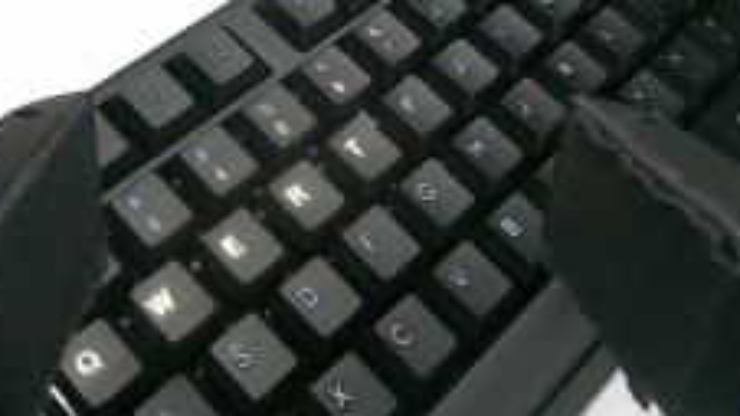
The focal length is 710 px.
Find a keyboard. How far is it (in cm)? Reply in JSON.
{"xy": [338, 365], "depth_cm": 14.2}
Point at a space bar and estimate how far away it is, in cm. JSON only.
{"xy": [492, 404], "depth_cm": 14.4}
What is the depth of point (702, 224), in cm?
7.8
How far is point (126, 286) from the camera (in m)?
0.146
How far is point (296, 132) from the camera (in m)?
0.164
